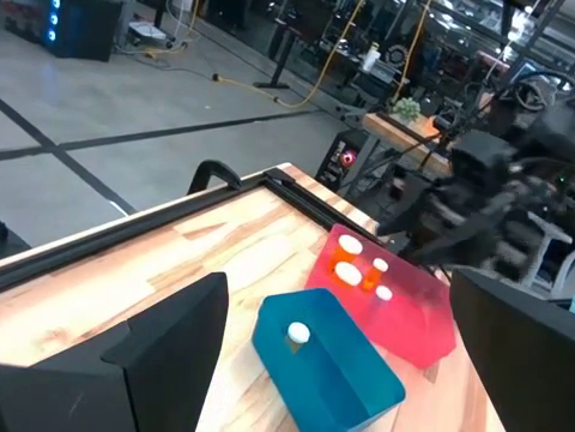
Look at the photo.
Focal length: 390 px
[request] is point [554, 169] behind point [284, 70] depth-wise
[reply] No.
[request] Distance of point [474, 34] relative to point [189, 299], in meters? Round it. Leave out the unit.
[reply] 4.7
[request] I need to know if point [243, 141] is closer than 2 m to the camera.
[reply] No.
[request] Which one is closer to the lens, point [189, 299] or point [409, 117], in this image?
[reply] point [189, 299]
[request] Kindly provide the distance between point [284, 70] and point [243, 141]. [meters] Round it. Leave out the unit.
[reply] 2.4
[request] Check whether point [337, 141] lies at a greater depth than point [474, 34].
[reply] No.
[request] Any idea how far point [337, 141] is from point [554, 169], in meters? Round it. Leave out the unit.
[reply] 2.6
